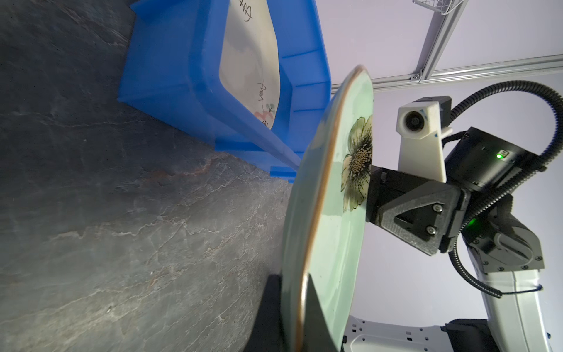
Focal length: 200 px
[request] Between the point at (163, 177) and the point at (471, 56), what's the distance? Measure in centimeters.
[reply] Roughly 94.6 cm in a straight line.
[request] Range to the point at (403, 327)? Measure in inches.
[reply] Roughly 16.0 in from the viewpoint.
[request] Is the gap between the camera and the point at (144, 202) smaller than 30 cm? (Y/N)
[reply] Y
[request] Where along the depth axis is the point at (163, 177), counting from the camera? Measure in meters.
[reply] About 0.184 m from the camera.
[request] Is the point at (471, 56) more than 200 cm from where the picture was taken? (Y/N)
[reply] N
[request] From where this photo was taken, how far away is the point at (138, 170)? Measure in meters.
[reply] Approximately 0.163 m.
